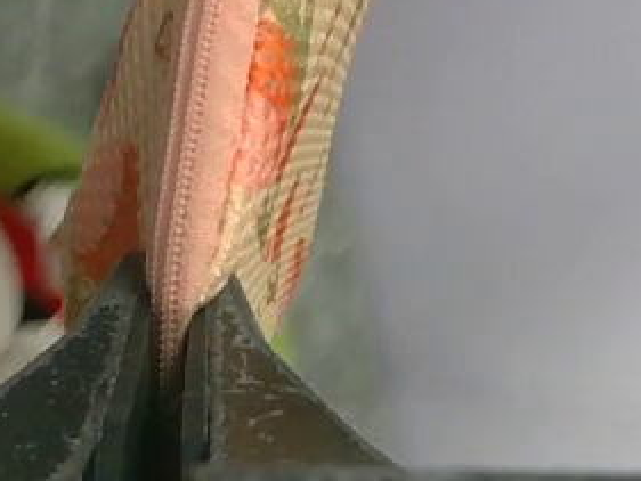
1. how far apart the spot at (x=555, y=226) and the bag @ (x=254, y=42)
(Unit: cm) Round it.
76 cm.
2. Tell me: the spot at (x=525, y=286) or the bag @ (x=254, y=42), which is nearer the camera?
The bag @ (x=254, y=42).
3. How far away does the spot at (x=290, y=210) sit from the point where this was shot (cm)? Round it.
15 cm.
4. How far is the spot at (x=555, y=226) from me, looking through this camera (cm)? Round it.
86 cm.
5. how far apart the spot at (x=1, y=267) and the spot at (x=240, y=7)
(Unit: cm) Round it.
36 cm.
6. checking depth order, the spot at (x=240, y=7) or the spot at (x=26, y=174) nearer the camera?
The spot at (x=240, y=7).
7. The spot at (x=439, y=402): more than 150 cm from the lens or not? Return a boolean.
False
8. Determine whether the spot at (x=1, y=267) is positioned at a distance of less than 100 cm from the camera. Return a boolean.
True
